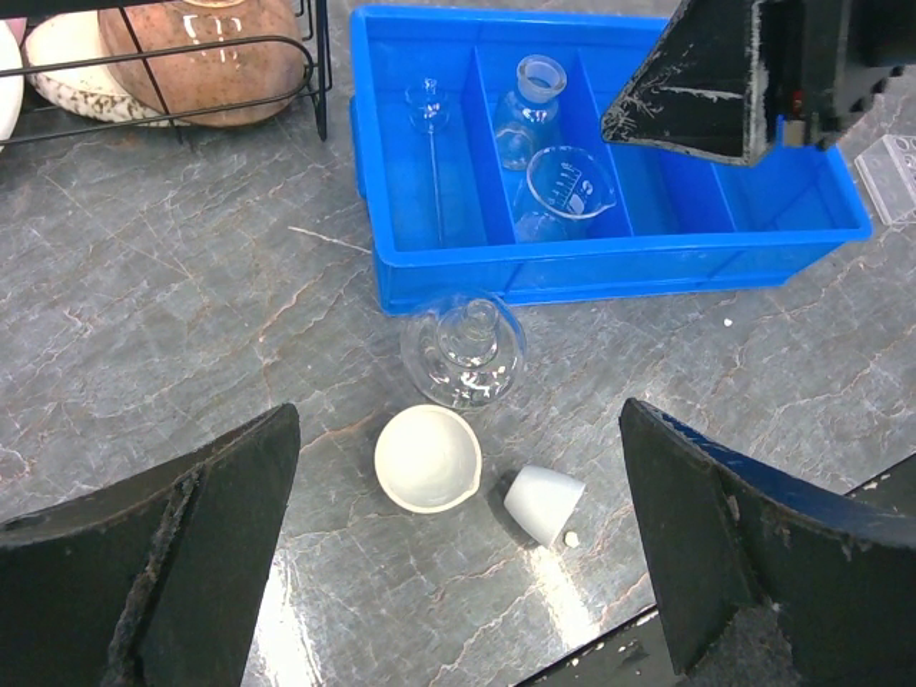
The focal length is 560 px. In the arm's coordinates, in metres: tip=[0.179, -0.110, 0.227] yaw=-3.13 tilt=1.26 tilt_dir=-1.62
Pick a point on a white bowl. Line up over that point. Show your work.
White bowl: pixel (427, 450)
Going straight down, the gripper lands at: (405, 499)
Offset right in the picture ≈ 0.013 m
Offset up in the picture ≈ 0.031 m
Picture right, in the arm's axes = (cos(yaw), sin(yaw)) = (cos(-3.13), sin(-3.13)) = (-1.000, -0.012)
Picture up, in the arm's axes = (-sin(yaw), cos(yaw)) = (0.012, -1.000)
Move = offset right × picture right + offset up × picture up = 0.013 × (-1.000, -0.012) + 0.031 × (0.012, -1.000) = (-0.013, -0.031) m
New position = tip + move = (0.179, -0.110) + (-0.013, -0.031) = (0.166, -0.141) m
Distance to move = √((-0.013)² + (-0.031)²) = 0.034 m
Lined up before the move (within 0.02 m)? 0.034 ≥ 0.02, so no
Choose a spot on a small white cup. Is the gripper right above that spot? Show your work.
Small white cup: pixel (541, 497)
Going straight down, the gripper lands at: (405, 499)
Offset right in the picture ≈ 0.079 m
Offset up in the picture ≈ 0.001 m
Picture right, in the arm's axes = (cos(yaw), sin(yaw)) = (cos(-3.13), sin(-3.13)) = (-1.000, -0.012)
Picture up, in the arm's axes = (-sin(yaw), cos(yaw)) = (0.012, -1.000)
Move = offset right × picture right + offset up × picture up = 0.079 × (-1.000, -0.012) + 0.001 × (0.012, -1.000) = (-0.079, -0.002) m
New position = tip + move = (0.179, -0.110) + (-0.079, -0.002) = (0.100, -0.112) m
Distance to move = √((-0.079)² + (-0.002)²) = 0.079 m
Lined up (within 0.02 m)? 0.079 ≥ 0.02, so no
